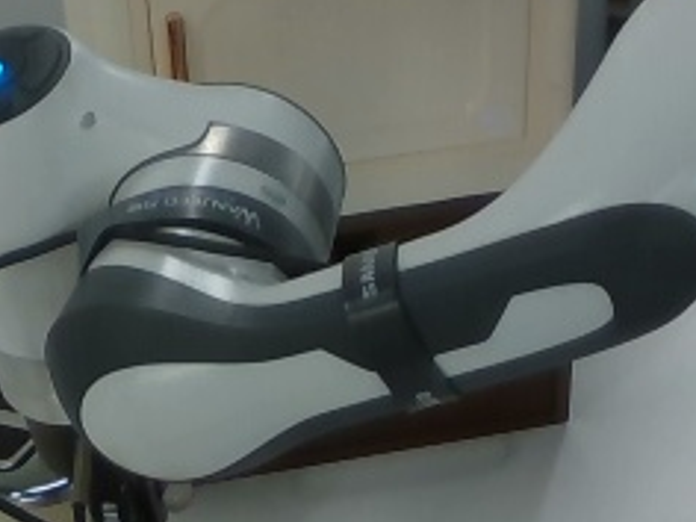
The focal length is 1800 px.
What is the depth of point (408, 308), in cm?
64.0
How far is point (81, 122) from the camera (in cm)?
72.8
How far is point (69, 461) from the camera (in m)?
0.877
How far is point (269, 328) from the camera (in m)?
0.662
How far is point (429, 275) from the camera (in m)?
0.636
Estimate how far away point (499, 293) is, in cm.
63.0
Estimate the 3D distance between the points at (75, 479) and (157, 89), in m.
0.224
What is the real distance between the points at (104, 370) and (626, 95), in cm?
21.3
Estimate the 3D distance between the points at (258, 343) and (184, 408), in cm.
3.9
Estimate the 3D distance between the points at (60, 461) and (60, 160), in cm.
19.3
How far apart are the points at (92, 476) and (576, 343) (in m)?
0.303
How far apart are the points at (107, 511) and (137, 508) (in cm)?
1.7
